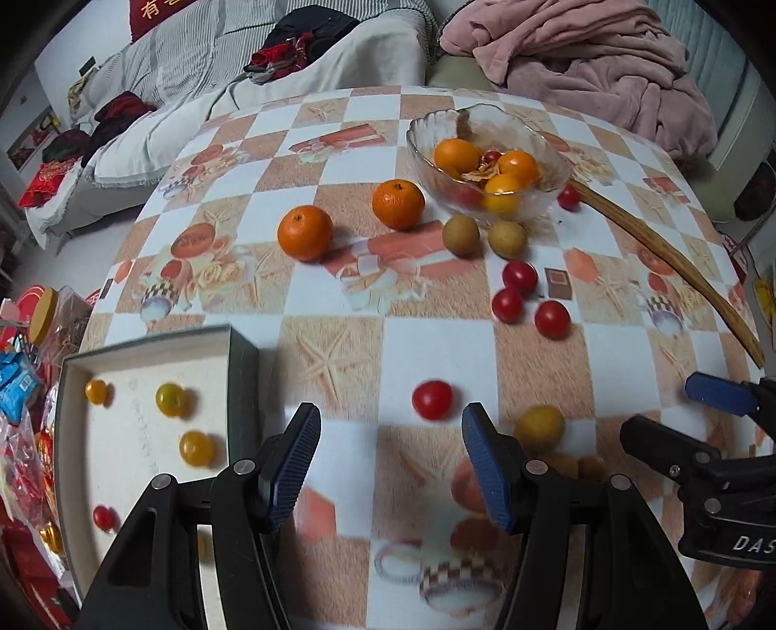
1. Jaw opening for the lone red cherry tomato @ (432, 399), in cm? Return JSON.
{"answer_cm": 2.0}
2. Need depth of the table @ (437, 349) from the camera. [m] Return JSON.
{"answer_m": 0.170}
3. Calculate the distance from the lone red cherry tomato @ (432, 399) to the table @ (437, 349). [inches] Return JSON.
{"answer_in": 1.4}
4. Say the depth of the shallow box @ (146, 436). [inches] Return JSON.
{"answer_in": 5.8}
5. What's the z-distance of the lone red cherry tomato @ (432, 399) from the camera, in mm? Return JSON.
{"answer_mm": 142}
